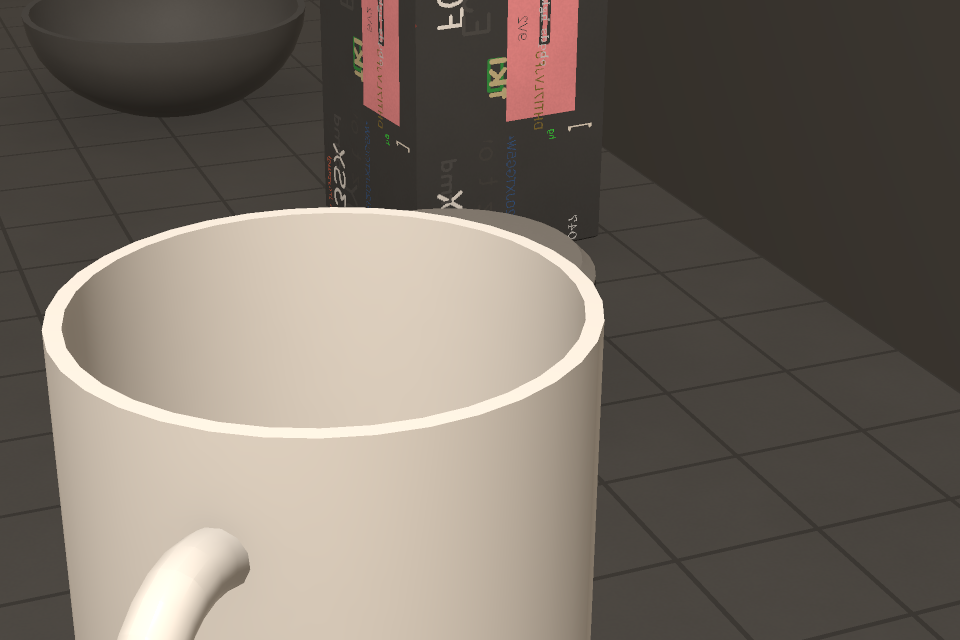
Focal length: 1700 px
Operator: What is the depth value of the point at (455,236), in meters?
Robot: about 0.312 m
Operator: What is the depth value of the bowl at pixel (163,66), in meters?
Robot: about 0.679 m
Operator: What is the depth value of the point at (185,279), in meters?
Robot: about 0.309 m
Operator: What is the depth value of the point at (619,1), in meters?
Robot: about 1.264 m
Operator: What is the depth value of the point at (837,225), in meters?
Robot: about 1.037 m
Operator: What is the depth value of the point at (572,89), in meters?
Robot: about 0.571 m
